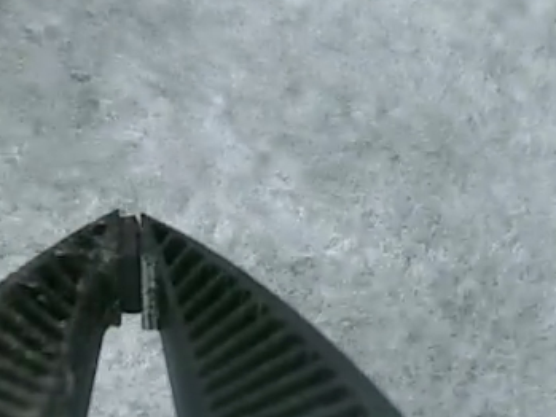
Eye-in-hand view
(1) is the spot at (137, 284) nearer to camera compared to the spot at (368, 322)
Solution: Yes
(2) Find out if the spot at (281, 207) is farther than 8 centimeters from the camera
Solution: Yes
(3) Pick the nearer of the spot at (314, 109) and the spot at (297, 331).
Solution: spot at (297, 331)
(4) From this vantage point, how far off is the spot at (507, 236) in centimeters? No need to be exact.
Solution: 18
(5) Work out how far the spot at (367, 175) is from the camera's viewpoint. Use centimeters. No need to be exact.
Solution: 17
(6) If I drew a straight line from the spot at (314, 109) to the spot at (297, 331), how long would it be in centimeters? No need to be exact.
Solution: 7
